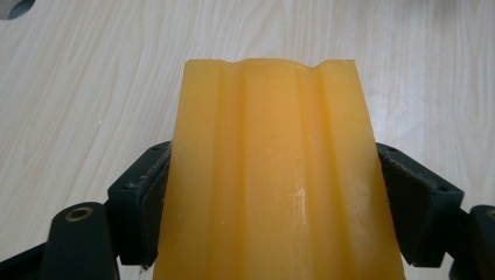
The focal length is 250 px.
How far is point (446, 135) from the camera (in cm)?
19.4
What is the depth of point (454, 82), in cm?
20.5
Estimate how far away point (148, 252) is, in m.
0.069
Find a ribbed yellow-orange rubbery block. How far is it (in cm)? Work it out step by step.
Position in the image: (277, 214)
Edge pixels: (171, 169), (380, 169)
Span in pixels = 380 − 171 = 209 px
Actual span ≈ 6.5 cm
Depth = focal length × actual span / span in pixels = 250 × 6.5 / 209 = 7.8 cm
